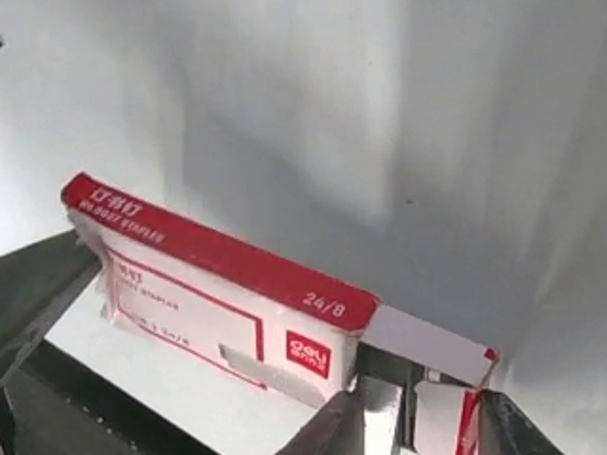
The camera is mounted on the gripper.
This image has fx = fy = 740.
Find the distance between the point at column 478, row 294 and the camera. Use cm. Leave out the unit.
13.8

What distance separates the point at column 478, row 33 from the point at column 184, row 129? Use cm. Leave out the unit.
8.4

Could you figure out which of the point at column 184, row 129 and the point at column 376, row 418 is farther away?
point at column 184, row 129

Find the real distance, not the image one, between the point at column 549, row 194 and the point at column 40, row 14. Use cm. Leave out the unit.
14.2

